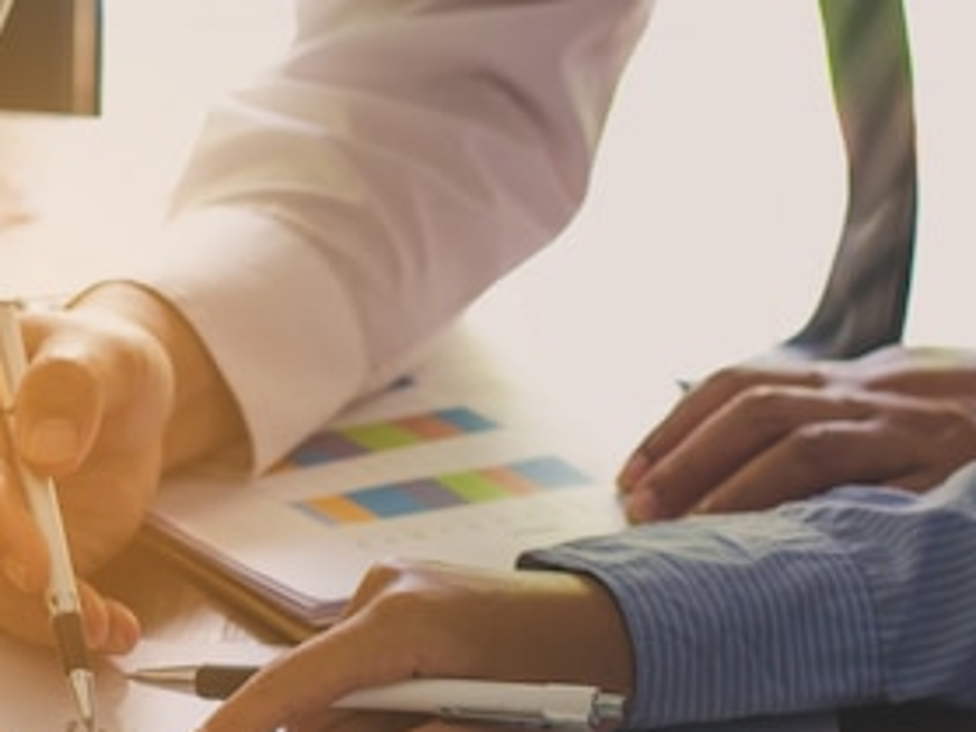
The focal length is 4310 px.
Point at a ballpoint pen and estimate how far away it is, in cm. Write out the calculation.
Location: (428, 698)
Edge pixels: (127, 677), (624, 712)
Size in the image = sqrt((624 - 127)**2 + (712 - 677)**2) = 498 px
Physical size ~ 15.0 cm
Distance = focal length * physical size / size in the image = 4310 * 15.0 / 498 = 129.8 cm
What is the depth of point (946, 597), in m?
1.34
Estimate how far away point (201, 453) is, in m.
1.52
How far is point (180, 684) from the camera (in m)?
1.37
